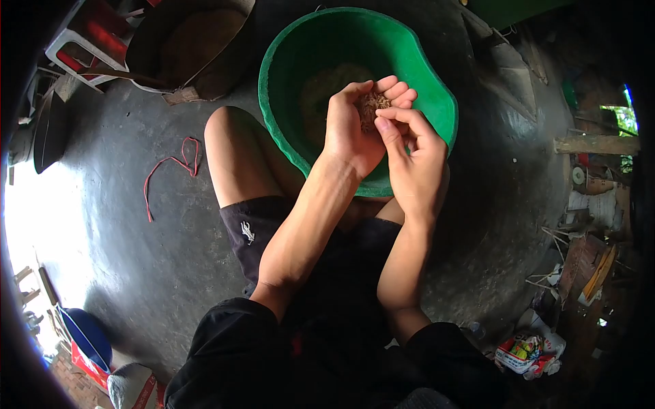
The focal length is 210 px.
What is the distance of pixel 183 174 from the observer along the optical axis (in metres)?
0.506

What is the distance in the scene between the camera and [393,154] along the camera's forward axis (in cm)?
21.3

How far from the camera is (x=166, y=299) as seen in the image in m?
0.539

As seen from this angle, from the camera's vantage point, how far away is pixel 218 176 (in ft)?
1.197

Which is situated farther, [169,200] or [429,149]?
[169,200]

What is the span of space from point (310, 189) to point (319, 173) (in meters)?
0.024

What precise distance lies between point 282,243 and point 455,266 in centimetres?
77.0

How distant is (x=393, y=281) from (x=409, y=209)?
0.142 m

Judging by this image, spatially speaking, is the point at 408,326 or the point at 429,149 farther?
the point at 408,326

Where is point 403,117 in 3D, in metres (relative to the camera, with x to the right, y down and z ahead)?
(0.084, -0.093, 0.200)

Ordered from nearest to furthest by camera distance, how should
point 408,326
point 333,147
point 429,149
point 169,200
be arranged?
point 429,149 < point 333,147 < point 408,326 < point 169,200

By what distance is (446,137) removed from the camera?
0.424m

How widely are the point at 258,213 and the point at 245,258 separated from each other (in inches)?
3.56

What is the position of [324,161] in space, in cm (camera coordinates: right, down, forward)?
(-0.1, -4.6, 22.6)

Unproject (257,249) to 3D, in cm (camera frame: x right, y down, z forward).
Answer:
(-12.6, 8.5, 36.8)

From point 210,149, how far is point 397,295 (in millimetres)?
435

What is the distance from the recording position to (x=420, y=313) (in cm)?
29.6

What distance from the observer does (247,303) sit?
0.786ft

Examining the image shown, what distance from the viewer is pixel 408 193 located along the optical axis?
0.209m

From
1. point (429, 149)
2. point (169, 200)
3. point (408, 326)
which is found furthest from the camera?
point (169, 200)

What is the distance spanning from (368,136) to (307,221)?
126mm

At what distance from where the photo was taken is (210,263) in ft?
1.831
